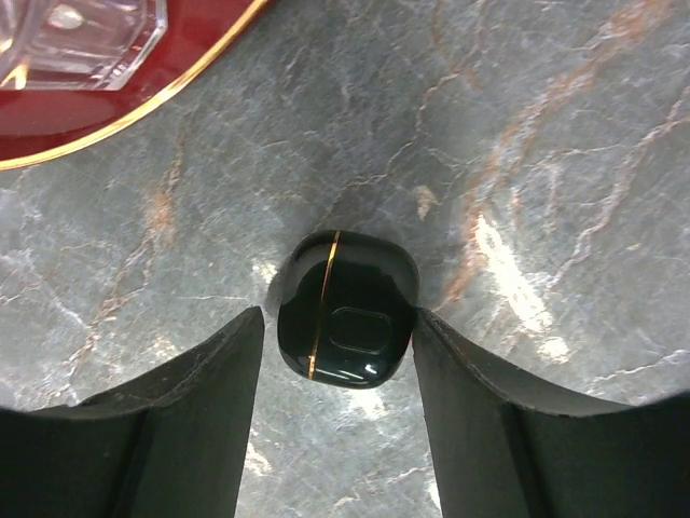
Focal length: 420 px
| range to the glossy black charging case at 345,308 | 5.2 in |
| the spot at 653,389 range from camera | 5.9 in |
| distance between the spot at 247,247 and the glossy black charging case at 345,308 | 1.8 in |
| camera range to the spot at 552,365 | 6.0 in |
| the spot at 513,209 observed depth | 5.5 in |
